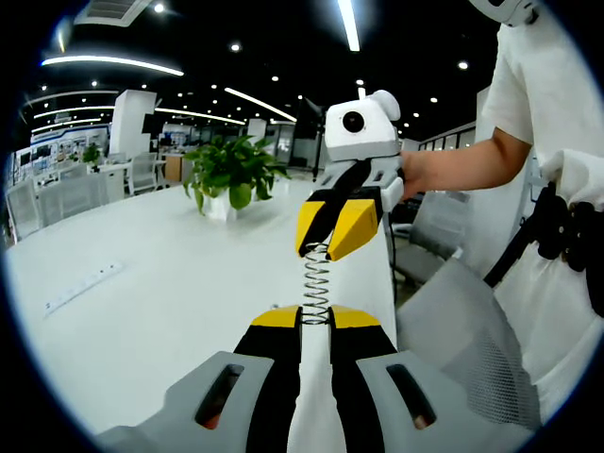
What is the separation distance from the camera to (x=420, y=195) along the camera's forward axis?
8.279ft

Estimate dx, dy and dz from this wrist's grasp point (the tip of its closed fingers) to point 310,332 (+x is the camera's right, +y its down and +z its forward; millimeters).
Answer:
(-4, 122, 173)

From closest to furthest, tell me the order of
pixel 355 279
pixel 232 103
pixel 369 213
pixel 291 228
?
pixel 369 213, pixel 355 279, pixel 291 228, pixel 232 103

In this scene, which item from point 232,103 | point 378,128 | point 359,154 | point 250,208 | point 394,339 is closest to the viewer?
point 378,128

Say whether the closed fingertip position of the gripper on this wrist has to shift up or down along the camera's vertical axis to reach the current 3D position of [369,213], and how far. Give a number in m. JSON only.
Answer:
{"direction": "up", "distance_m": 0.064}

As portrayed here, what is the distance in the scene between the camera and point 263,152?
2.050 ft

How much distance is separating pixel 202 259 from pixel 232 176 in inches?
10.56

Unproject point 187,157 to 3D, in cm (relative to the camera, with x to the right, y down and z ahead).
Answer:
(-47.0, -24.6, 63.2)

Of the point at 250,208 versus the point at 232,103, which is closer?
the point at 250,208

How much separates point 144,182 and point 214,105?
4415 millimetres

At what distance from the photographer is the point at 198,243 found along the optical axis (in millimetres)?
487

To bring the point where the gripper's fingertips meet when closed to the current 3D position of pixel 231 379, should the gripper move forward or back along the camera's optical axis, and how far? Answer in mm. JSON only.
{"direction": "back", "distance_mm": 66}

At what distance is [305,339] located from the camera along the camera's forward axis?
0.275m

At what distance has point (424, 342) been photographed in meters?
0.243

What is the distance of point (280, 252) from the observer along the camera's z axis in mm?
530

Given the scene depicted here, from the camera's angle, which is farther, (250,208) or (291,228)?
(250,208)

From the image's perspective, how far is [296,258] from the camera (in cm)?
51.3

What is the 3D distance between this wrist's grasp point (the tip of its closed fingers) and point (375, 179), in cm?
11.9

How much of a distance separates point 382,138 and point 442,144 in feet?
19.253

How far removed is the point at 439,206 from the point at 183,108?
726.2cm

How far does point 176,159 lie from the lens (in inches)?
144.12

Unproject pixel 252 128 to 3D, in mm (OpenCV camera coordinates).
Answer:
(-1783, -2851, 5517)

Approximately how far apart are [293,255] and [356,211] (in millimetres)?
409

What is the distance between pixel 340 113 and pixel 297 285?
13.26 inches

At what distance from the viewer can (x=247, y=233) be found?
23.72 inches

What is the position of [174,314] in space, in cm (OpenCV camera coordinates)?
(-22.8, 15.6, 25.0)
